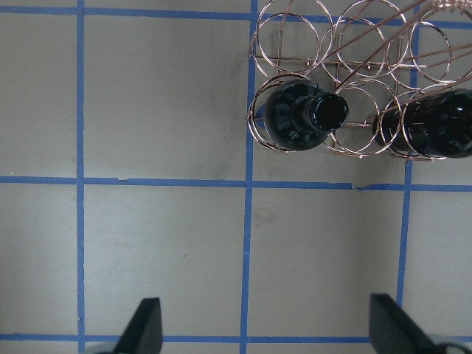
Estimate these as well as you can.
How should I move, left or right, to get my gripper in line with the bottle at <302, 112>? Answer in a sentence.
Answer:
Horizontally, the bottle at <302, 112> is offset from the gripper to the right.
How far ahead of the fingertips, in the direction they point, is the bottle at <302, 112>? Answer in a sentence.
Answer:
The bottle at <302, 112> lies ahead of the gripper tips, along the gripper axis, by 12.3 cm.
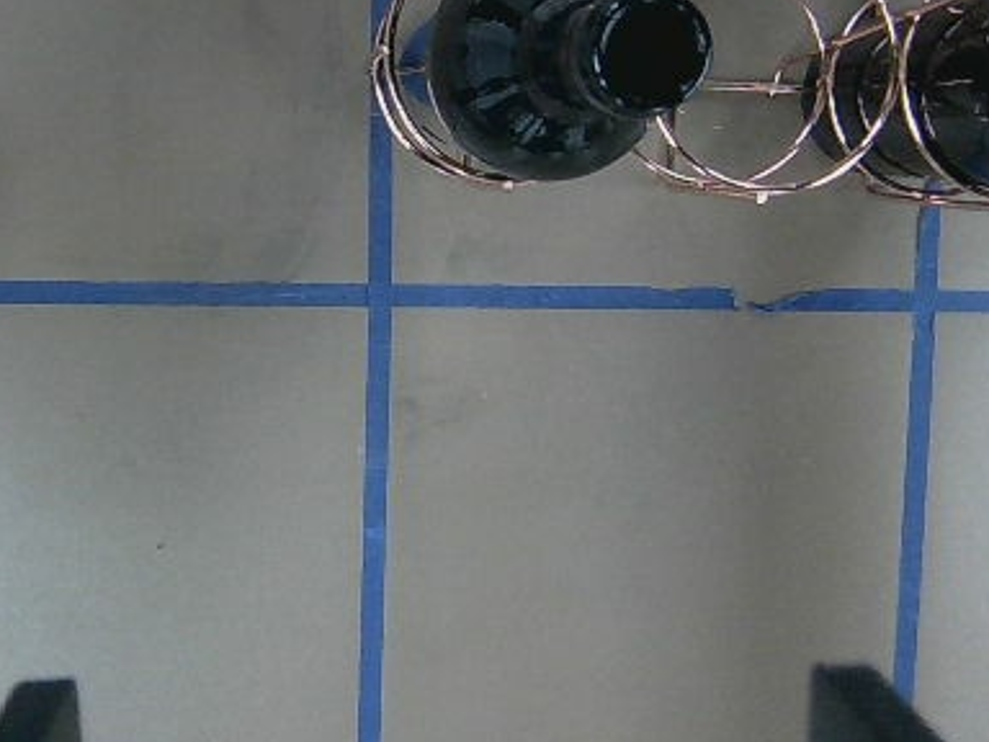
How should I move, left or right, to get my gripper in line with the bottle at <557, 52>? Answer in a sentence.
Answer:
Horizontally, the bottle at <557, 52> is offset from the gripper to the right.
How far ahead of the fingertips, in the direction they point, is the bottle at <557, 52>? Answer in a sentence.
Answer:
The bottle at <557, 52> lies ahead of the gripper tips, along the gripper axis, by 13.2 cm.
